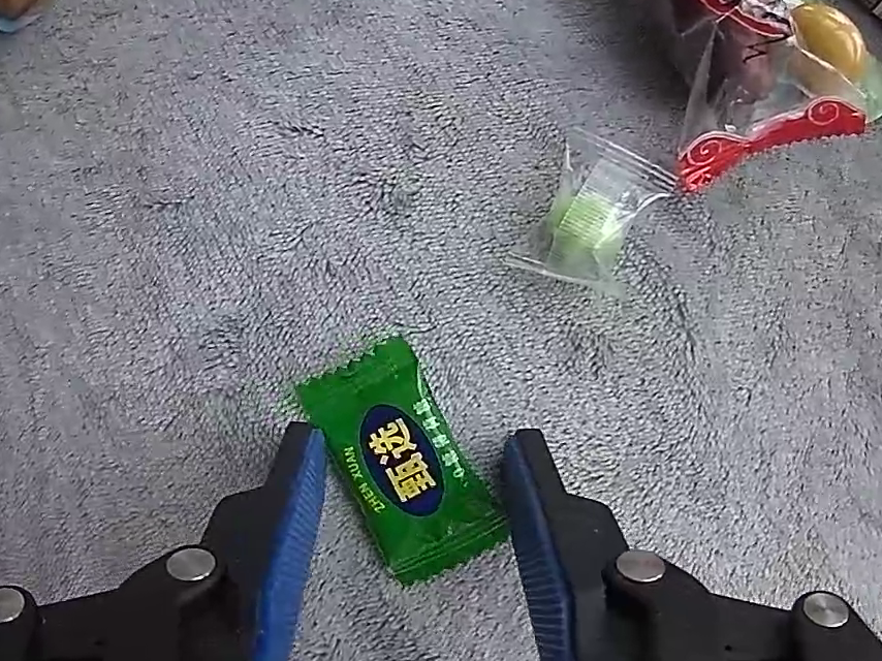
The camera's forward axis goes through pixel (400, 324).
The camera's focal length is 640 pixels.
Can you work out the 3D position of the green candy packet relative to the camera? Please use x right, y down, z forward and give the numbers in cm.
0.4, 4.4, 12.0
